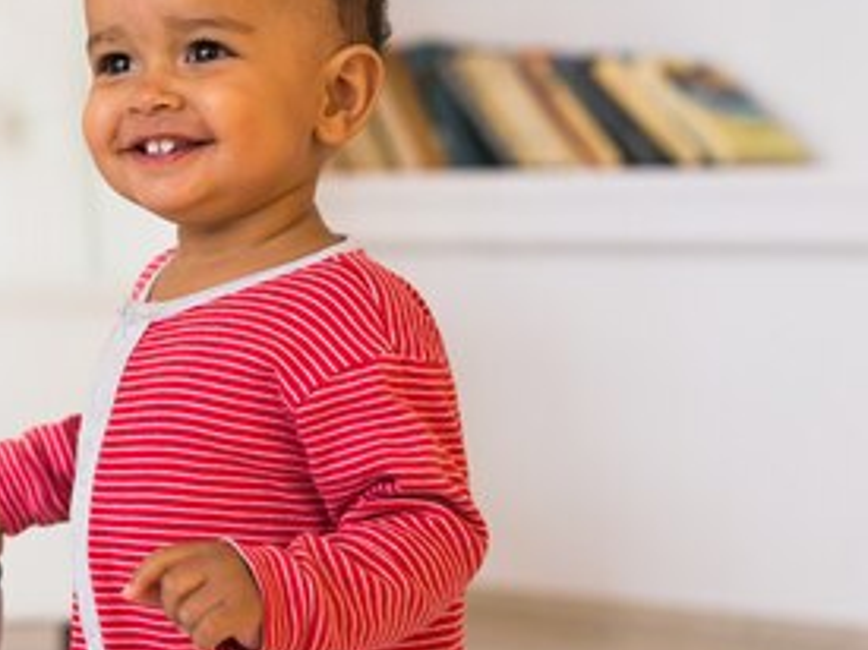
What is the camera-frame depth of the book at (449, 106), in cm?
338.3
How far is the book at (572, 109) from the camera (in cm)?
326.6
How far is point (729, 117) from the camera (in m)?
3.170
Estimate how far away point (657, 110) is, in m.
3.193
